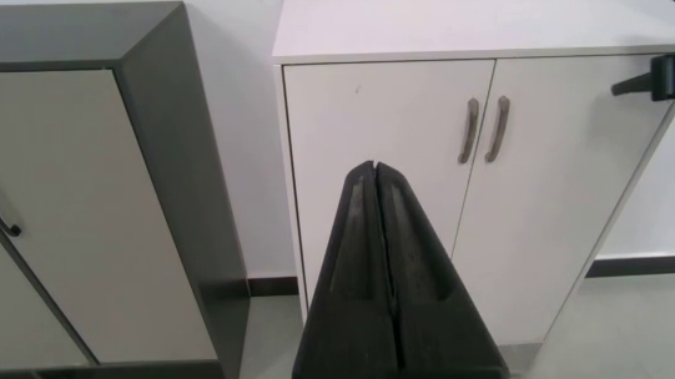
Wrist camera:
**Question:** What's the depth to the surface at (326,188) (cm)? Return JSON.
**Answer:** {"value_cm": 57.8}

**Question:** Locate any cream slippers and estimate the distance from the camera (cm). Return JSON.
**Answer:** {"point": null, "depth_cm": null}

